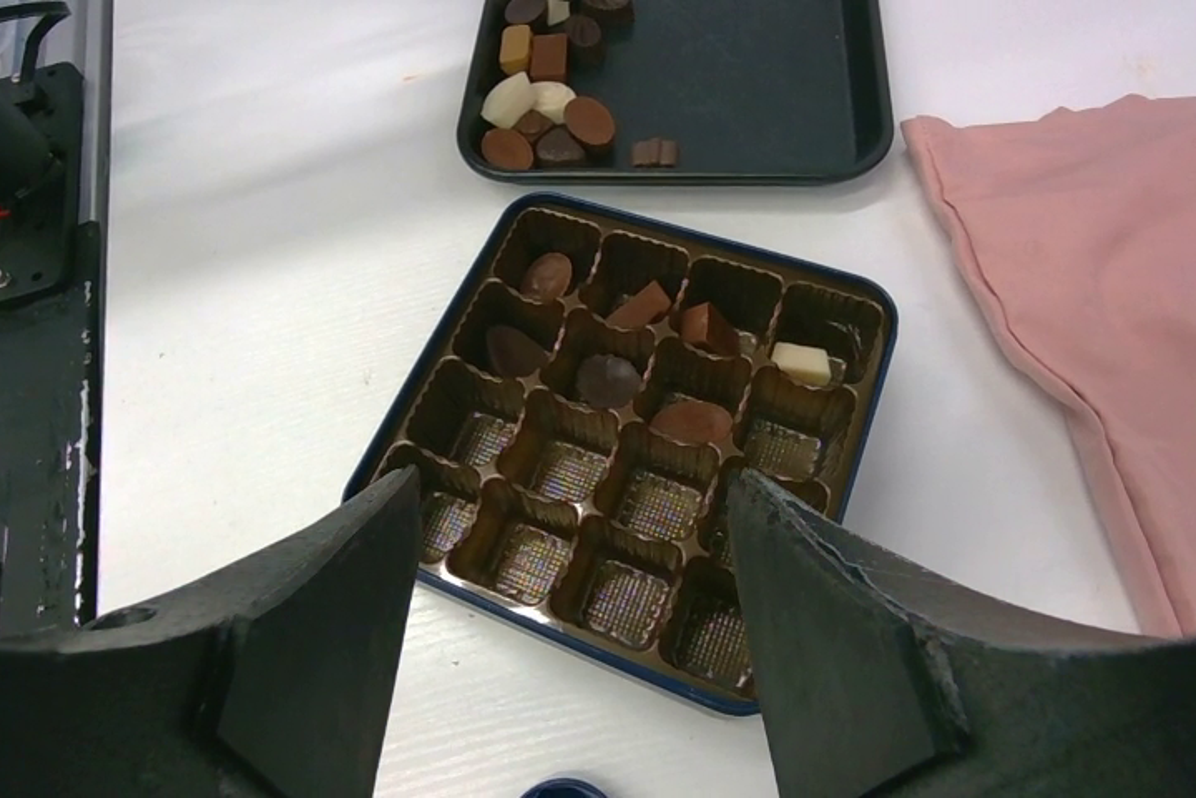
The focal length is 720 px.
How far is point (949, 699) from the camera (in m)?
0.060
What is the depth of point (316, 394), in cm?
37.2
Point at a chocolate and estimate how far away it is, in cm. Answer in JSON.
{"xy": [610, 381], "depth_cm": 33.2}
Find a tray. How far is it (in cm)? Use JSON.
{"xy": [517, 541], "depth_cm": 31.9}
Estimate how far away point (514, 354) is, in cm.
33.9
